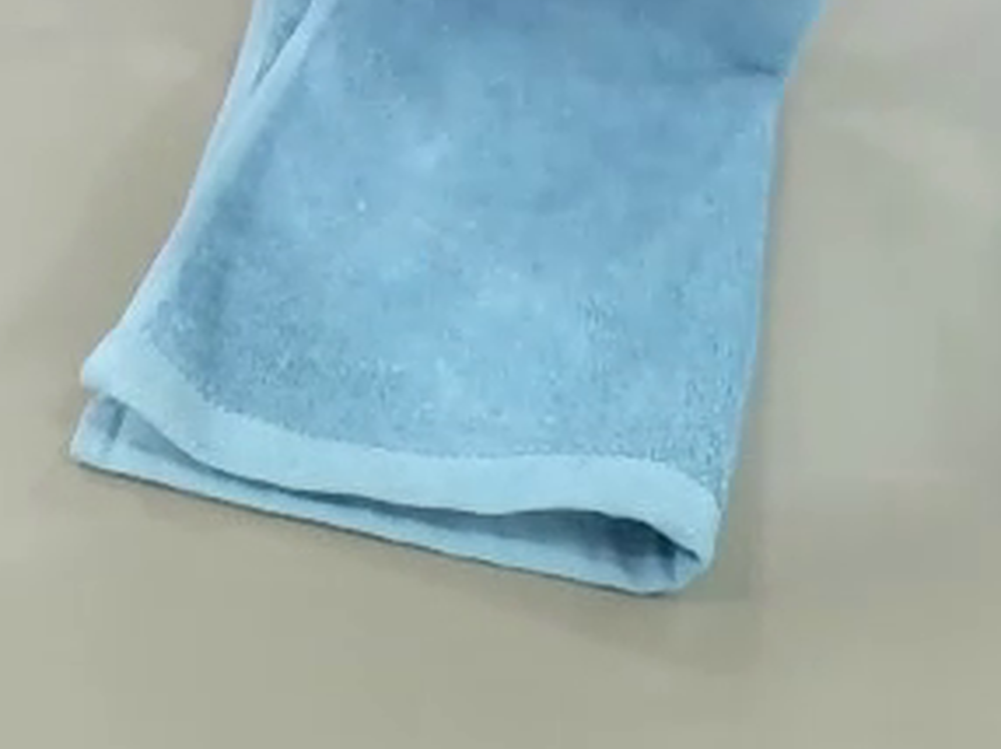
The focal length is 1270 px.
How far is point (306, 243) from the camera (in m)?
0.360
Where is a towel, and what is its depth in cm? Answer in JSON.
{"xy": [449, 309], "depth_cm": 35.3}
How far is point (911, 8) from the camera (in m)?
0.459
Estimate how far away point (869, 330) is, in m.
0.367
